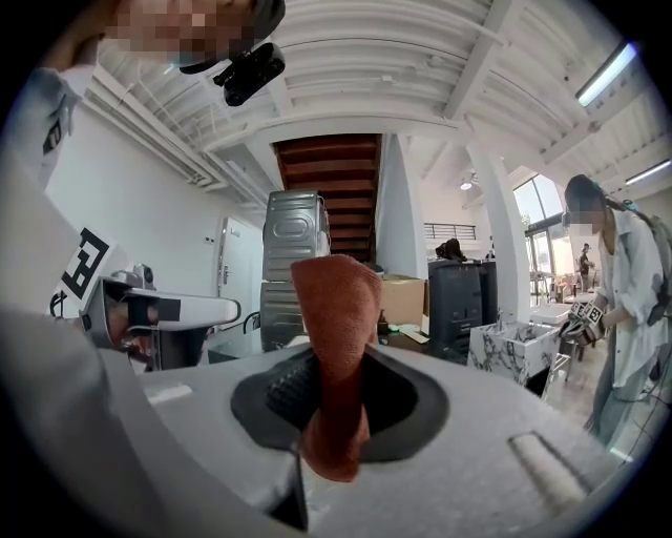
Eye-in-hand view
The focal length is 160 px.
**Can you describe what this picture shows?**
A gripper holds up a reddish-brown cloth in a white-walled room with stacked silver cases, a staircase, black bins and people nearby.

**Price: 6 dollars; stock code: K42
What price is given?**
The price given is 6 dollars.

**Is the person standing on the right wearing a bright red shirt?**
No, the person on the right is wearing a pale, whitish shirt.

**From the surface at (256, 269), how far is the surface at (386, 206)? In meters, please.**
2.98 m

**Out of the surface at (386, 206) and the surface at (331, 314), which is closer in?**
The surface at (331, 314)

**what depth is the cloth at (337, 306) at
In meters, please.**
0.09 m

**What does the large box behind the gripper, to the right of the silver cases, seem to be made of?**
Brown cardboard

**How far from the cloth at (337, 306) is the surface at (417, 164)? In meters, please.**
3.38 m

